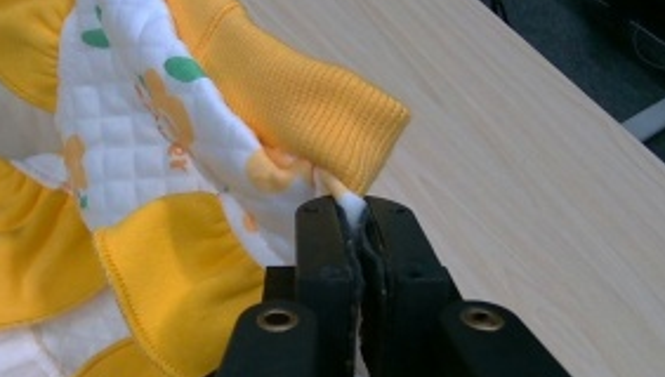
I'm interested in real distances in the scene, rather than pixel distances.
(1) Between pixel column 392, row 74 and pixel column 314, row 208, how far is it?
Solution: approximately 278 mm
(2) Between pixel column 630, row 60 and pixel column 10, row 335, how far is it?
Solution: approximately 1701 mm
(3) Between pixel column 550, row 154 and pixel column 663, row 20, how far is it?
Solution: approximately 1626 mm
(4) distance camera pixel column 314, row 208
Solution: approximately 96 mm
(5) How far off is pixel column 654, row 15 from whoever took this picture?
Solution: approximately 1631 mm
(6) What distance separates pixel column 550, row 154 from the camera?
Solution: approximately 348 mm
